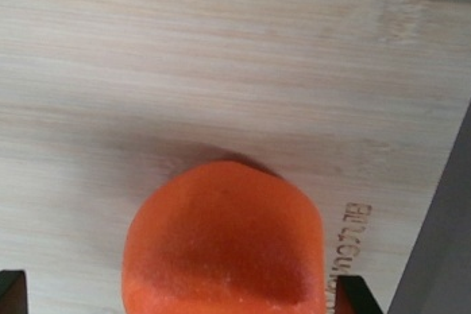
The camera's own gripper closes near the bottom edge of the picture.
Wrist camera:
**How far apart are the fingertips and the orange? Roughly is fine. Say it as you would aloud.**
Two centimetres

